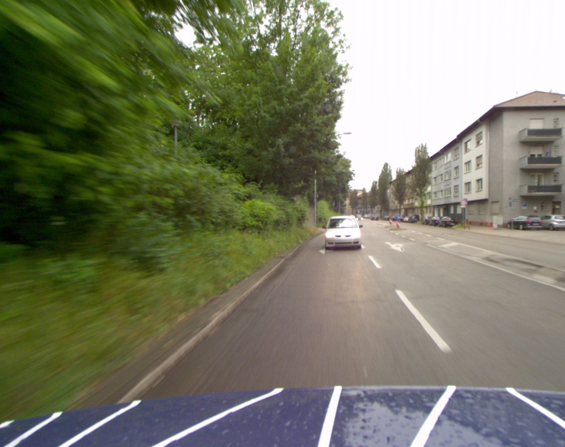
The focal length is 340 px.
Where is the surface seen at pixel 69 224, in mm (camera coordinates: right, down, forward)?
(-2833, 9, 5194)

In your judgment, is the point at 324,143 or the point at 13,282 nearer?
the point at 13,282

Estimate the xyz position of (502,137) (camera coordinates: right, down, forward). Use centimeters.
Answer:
(2430, -940, 3324)

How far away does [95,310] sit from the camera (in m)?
4.72

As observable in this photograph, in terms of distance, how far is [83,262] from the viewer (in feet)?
18.7

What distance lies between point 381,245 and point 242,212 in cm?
800

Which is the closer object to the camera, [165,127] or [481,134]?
[165,127]

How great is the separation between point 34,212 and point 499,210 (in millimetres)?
40536

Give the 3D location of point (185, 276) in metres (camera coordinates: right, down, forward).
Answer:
(-1.79, 1.03, 7.00)

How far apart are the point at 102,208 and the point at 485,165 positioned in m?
42.6

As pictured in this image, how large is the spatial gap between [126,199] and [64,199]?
32.0 inches

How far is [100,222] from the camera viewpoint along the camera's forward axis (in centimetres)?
527

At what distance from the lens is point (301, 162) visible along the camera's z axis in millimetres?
20799

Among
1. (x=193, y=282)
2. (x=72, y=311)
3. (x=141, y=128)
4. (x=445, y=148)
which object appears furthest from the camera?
(x=445, y=148)

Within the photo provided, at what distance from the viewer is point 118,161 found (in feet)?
20.0

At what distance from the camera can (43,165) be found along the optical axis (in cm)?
431

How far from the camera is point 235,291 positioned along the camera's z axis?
7516mm

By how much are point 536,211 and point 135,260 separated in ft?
130

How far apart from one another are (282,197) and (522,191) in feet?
91.8

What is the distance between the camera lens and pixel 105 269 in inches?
222

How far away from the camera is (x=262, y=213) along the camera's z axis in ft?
46.8

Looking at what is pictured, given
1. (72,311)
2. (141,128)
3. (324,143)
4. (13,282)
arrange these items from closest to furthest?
(72,311) → (13,282) → (141,128) → (324,143)

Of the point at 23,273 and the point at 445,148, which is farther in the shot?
the point at 445,148
